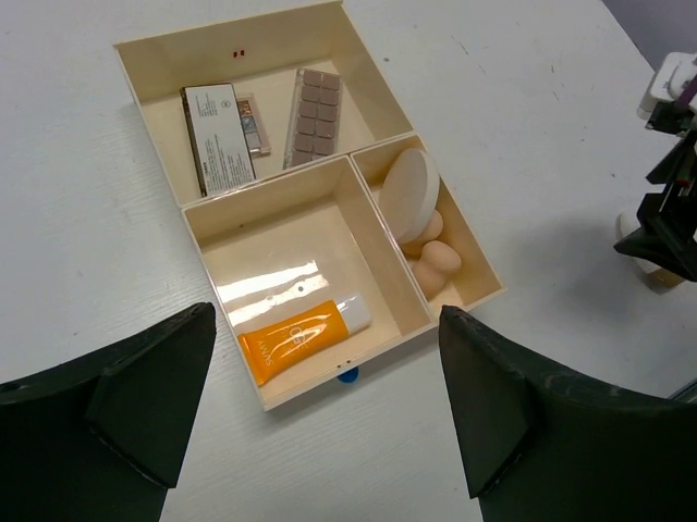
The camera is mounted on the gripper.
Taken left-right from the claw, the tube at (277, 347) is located 5 centimeters to the left.
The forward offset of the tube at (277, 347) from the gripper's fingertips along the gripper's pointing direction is 10 centimeters.
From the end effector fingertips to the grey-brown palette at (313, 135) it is 33 centimeters.
